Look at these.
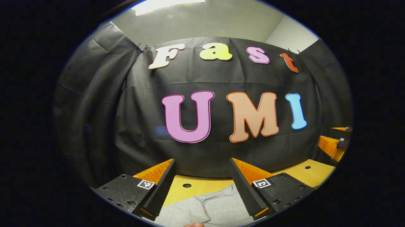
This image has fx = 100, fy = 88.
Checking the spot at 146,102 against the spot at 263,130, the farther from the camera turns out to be the spot at 146,102.
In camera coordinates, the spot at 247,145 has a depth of 0.491 metres.
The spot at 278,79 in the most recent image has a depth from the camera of 0.550 metres.
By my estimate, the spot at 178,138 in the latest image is 0.543 metres from the camera.
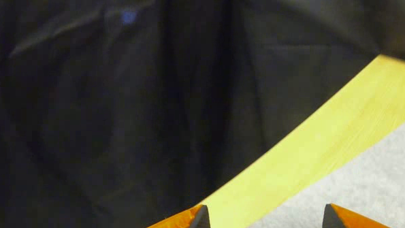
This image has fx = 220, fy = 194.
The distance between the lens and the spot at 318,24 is 0.503 metres.
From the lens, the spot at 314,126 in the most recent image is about 0.270 metres away.
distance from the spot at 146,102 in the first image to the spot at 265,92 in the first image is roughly 0.759 metres
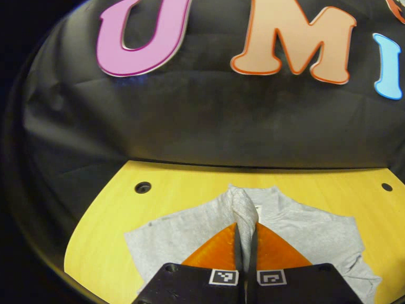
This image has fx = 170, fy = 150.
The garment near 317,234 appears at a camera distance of 0.238 metres.
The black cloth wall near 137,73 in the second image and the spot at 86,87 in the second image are 0.106 metres apart.
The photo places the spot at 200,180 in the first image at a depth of 0.521 metres.
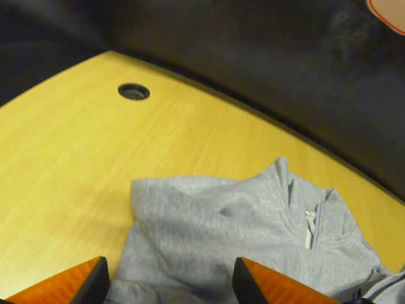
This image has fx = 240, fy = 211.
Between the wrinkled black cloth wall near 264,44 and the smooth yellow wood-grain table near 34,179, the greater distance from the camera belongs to the wrinkled black cloth wall.
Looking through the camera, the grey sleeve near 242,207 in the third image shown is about 0.138 metres away.
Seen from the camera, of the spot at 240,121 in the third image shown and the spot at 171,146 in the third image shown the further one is the spot at 171,146 in the third image shown.
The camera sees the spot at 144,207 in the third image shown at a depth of 0.380 metres.
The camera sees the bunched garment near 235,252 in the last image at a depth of 0.196 metres.
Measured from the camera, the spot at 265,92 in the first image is 0.521 metres away.
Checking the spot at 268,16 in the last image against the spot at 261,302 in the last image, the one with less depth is the spot at 261,302 in the last image.
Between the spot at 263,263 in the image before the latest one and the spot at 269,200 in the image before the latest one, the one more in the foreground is the spot at 263,263 in the image before the latest one.
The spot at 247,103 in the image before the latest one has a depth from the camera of 0.353 metres.
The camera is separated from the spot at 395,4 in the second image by 0.317 metres.
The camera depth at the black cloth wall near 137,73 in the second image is 0.411 metres.
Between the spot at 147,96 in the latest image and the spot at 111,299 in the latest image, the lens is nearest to the spot at 111,299 in the latest image.
